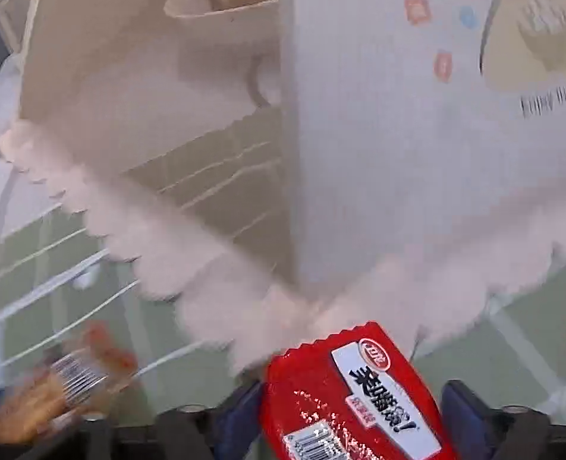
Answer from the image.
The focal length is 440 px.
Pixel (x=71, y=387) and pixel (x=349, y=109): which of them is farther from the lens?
pixel (x=349, y=109)
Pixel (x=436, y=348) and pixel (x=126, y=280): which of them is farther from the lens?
pixel (x=126, y=280)
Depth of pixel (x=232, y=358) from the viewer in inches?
7.3 inches
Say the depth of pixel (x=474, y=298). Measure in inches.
7.0 inches
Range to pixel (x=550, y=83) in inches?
6.9 inches
